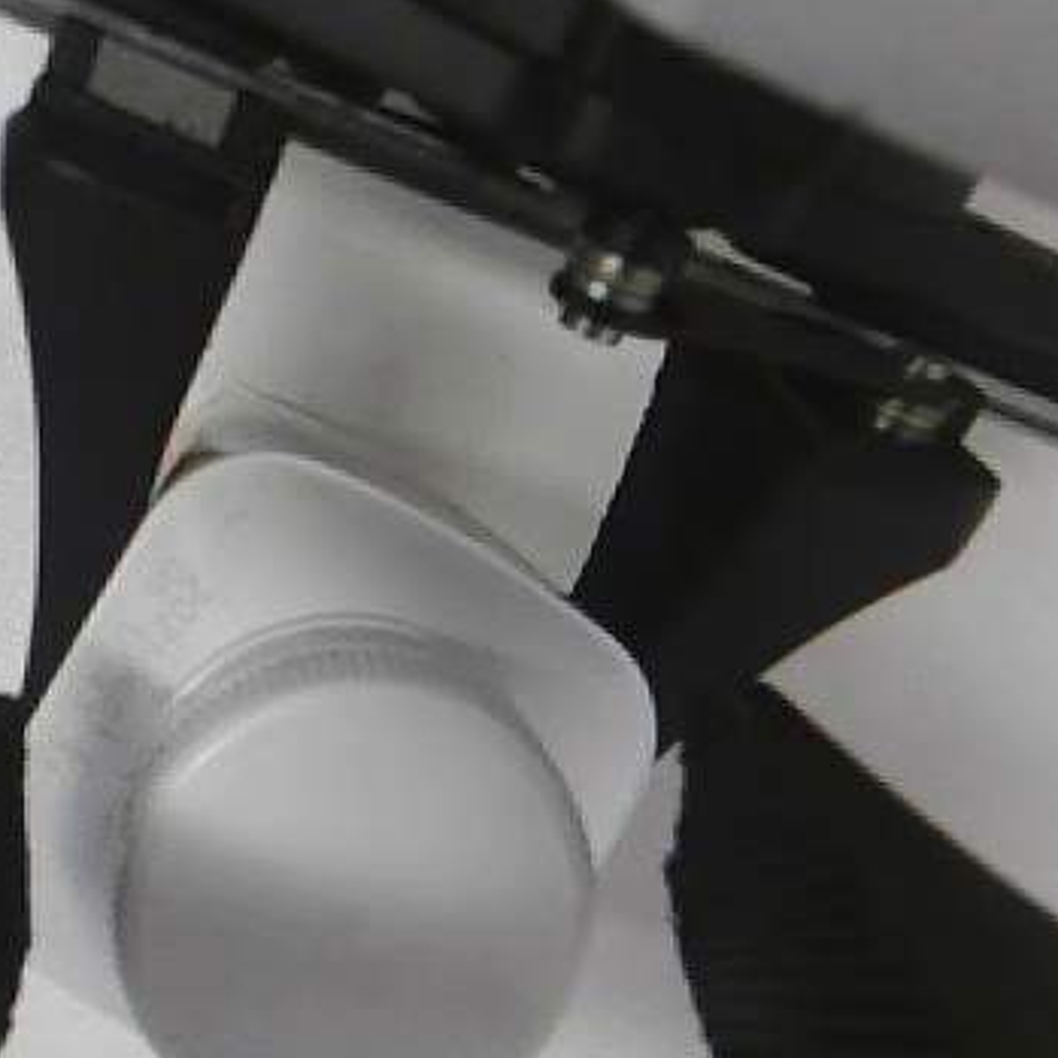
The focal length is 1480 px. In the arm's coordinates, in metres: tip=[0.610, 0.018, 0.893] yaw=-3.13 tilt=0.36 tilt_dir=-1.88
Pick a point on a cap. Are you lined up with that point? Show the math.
Cap: pixel (356, 880)
Spot straight below the gripper: (361, 806)
Error right in the image ~ -0.002 m
Error up in the image ~ -0.002 m
Image right, in the arm's axes = (cos(yaw), sin(yaw)) = (cos(-3.13), sin(-3.13)) = (-1.000, -0.012)
Image up, in the arm's axes = (-sin(yaw), cos(yaw)) = (0.012, -1.000)
Move = error right * image right + error up * image up = -0.002 * (-1.000, -0.012) + (-0.002) * (0.012, -1.000) = (0.002, 0.002) m
New position = tip + move = (0.610, 0.018) + (0.002, 0.002) = (0.612, 0.020) m
Length of the move = sqrt(0.002**2 + 0.002**2) = 0.003 m
Lined up (within 0.02 m)? 0.003 < 0.02, so yes
